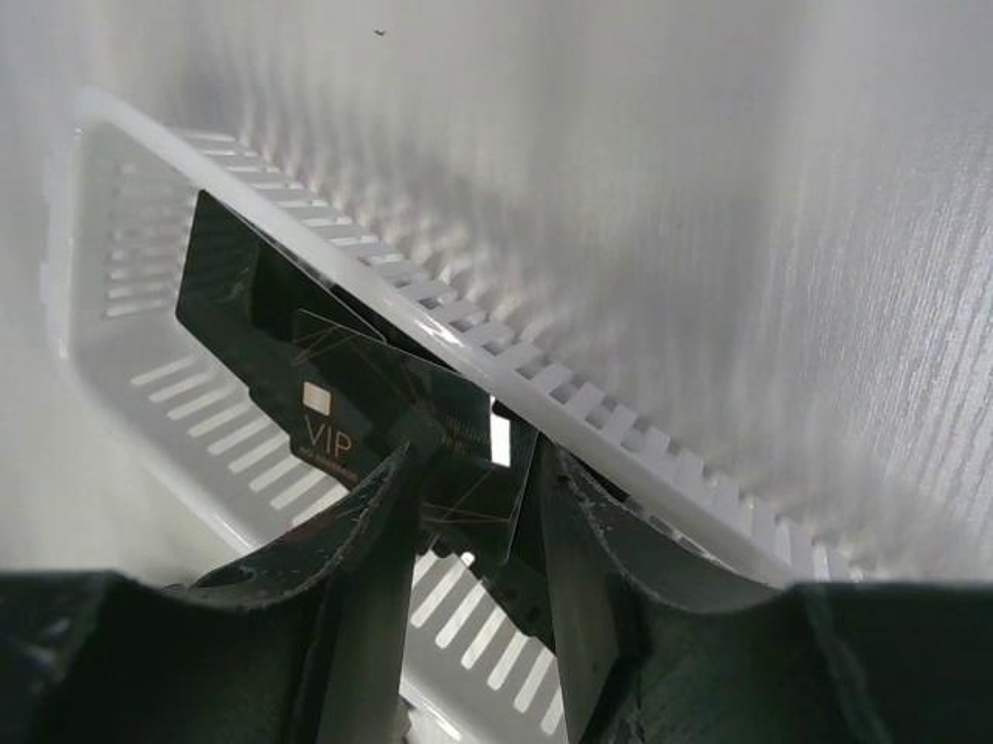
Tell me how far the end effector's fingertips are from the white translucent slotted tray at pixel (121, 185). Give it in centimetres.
approximately 14.1 centimetres

